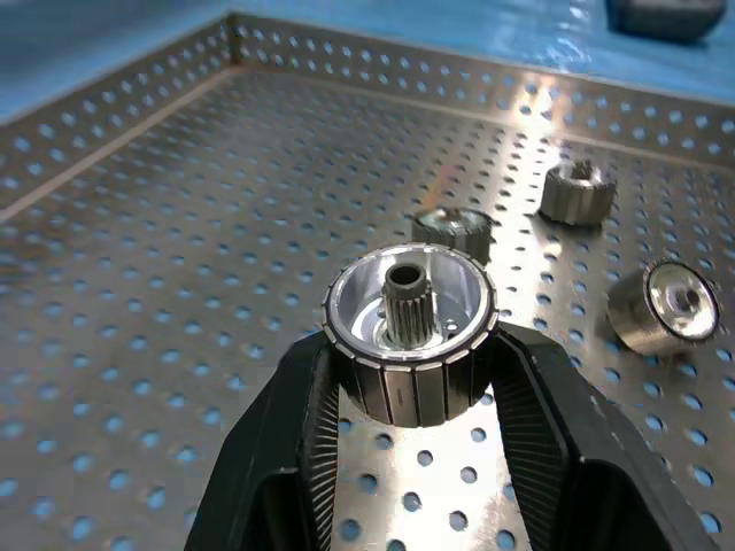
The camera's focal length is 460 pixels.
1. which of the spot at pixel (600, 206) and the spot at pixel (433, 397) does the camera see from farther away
The spot at pixel (600, 206).
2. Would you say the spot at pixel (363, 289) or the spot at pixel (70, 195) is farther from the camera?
The spot at pixel (70, 195).
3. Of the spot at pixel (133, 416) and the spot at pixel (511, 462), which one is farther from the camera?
The spot at pixel (133, 416).
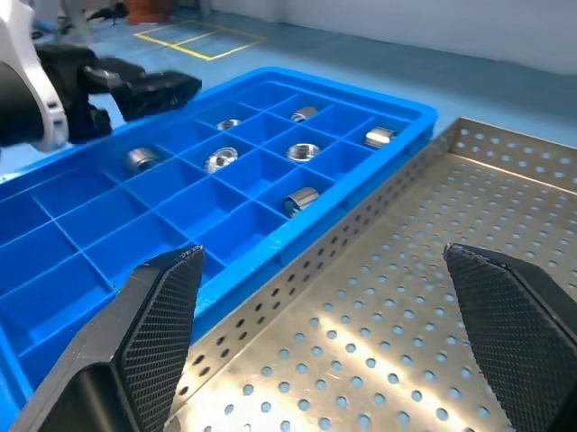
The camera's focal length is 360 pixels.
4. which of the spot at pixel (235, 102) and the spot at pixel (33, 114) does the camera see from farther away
The spot at pixel (235, 102).
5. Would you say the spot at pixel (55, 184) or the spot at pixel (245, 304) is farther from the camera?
The spot at pixel (55, 184).
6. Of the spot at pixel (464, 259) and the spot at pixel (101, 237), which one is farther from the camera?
The spot at pixel (101, 237).
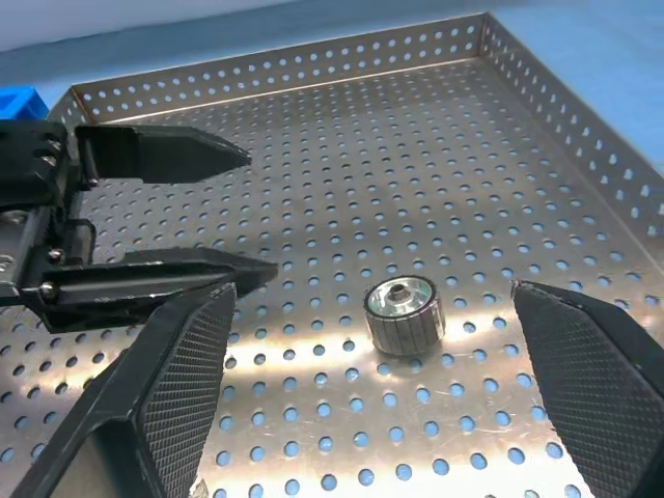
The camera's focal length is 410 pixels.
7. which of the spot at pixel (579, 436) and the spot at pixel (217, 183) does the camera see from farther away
The spot at pixel (217, 183).
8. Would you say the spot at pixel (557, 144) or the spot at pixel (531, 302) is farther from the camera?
The spot at pixel (557, 144).
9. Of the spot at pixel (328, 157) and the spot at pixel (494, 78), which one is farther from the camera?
The spot at pixel (494, 78).
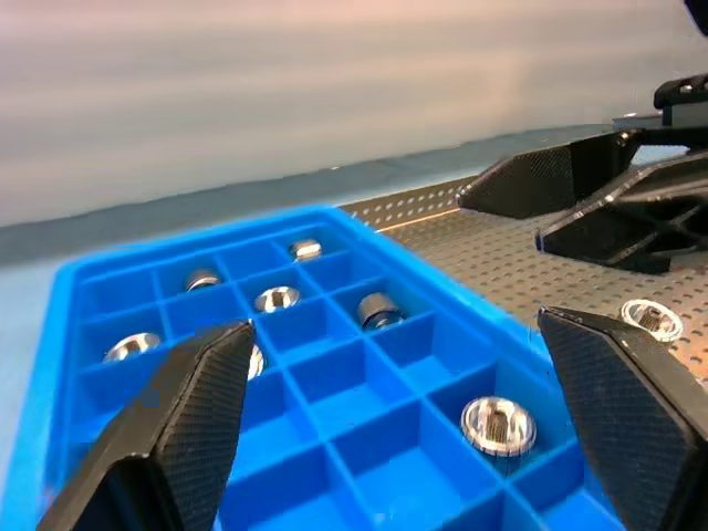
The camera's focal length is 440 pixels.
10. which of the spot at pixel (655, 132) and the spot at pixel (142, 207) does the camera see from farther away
The spot at pixel (142, 207).
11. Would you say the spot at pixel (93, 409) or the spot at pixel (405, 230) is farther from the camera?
The spot at pixel (405, 230).
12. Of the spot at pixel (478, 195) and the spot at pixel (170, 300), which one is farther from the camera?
The spot at pixel (170, 300).
